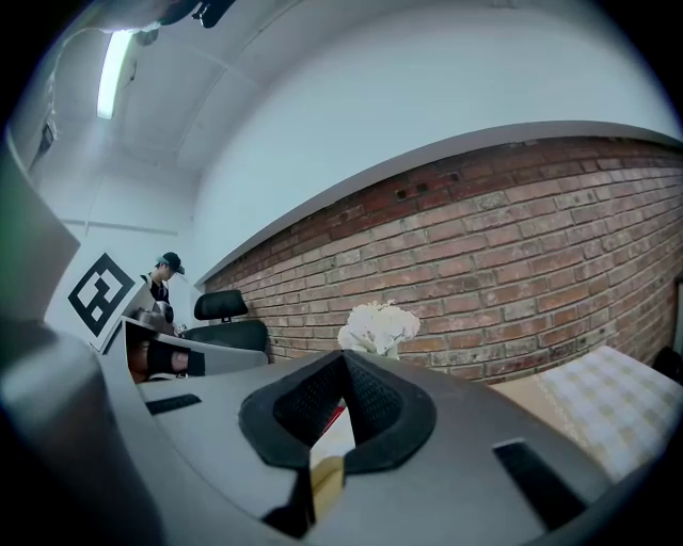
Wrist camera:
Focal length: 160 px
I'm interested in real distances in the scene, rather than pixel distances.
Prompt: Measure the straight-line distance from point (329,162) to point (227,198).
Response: I get 0.967 metres.

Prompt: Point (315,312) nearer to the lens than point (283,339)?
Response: yes

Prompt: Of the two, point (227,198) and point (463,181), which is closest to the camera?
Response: Point (463,181) is closer to the camera.

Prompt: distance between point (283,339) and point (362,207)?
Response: Best guess: 0.808 metres.

